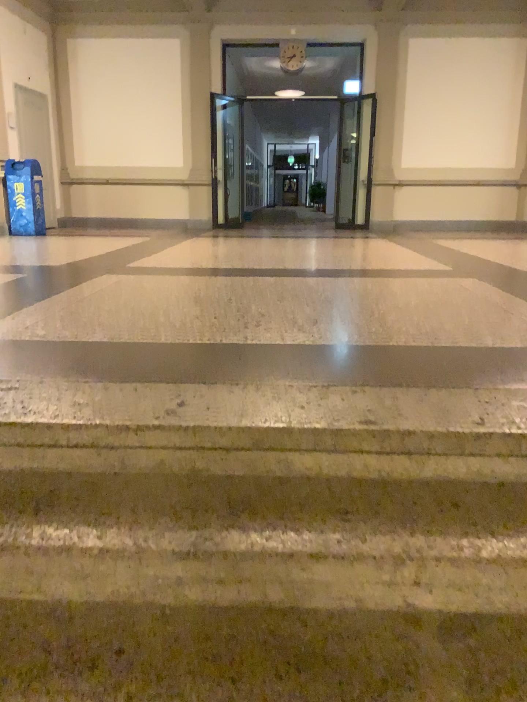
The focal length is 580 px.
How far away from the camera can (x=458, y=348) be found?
234cm

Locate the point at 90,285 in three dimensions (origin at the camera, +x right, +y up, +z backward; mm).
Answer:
(-1114, 377, -3781)

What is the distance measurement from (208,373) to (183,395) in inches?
8.6

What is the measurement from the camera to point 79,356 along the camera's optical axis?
2.15m

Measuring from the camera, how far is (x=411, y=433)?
154cm

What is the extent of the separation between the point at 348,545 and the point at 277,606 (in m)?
0.22

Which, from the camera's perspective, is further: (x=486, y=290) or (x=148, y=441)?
(x=486, y=290)

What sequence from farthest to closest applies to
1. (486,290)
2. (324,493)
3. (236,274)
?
(236,274), (486,290), (324,493)

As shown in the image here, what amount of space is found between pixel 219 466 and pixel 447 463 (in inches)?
24.1

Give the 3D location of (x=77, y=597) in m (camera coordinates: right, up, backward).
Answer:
(-0.43, -0.59, -1.35)

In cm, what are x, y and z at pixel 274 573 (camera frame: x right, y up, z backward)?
(3, -52, -132)

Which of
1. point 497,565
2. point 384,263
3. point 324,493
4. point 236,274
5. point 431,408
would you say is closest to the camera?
point 497,565

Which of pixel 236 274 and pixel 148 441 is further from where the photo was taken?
pixel 236 274

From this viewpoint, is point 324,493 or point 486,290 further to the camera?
point 486,290

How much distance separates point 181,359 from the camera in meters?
2.16

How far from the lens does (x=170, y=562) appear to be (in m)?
1.29

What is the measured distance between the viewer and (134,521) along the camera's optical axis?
4.59 ft

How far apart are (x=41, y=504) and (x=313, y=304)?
1936 millimetres

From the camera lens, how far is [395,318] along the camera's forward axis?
9.34 ft

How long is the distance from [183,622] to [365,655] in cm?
39

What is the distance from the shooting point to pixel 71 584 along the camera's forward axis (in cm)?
133

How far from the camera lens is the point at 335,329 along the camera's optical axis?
260cm

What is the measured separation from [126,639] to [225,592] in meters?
0.23
